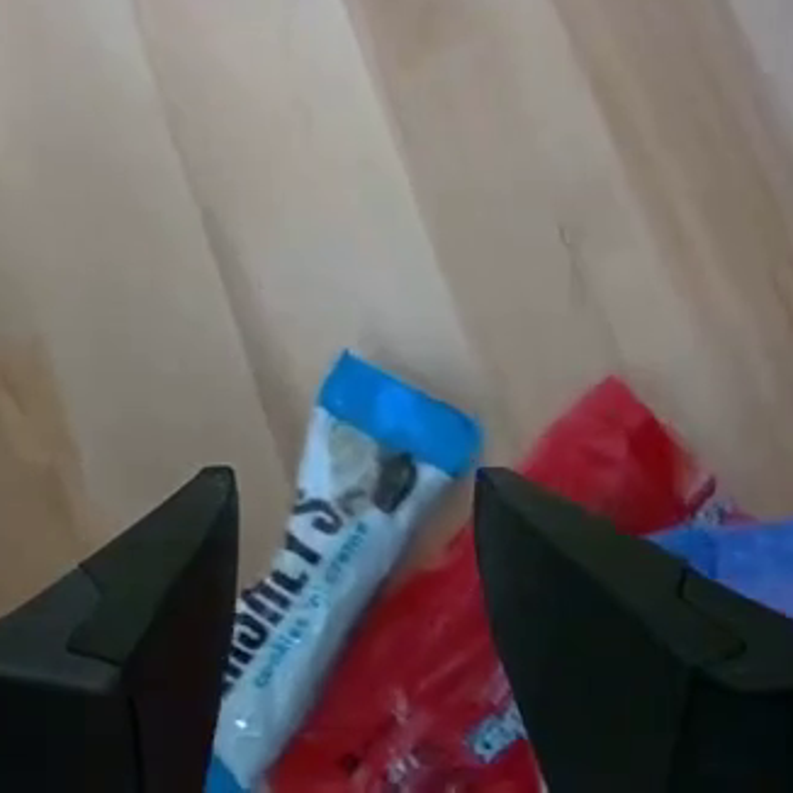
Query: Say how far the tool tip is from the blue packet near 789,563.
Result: About 0.084 metres straight-line.
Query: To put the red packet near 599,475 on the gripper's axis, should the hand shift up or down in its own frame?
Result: The gripper should go down.
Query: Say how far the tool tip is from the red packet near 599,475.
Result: About 0.075 metres straight-line.
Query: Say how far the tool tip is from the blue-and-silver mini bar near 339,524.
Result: About 0.046 metres straight-line.
